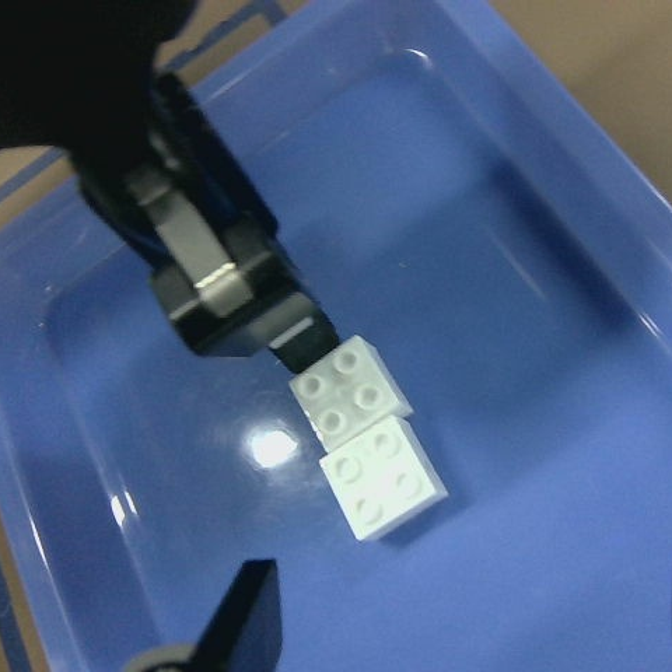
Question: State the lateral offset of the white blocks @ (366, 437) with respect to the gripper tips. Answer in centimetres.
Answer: 3.2 to the left

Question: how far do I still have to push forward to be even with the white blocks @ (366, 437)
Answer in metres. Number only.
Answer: 0.069

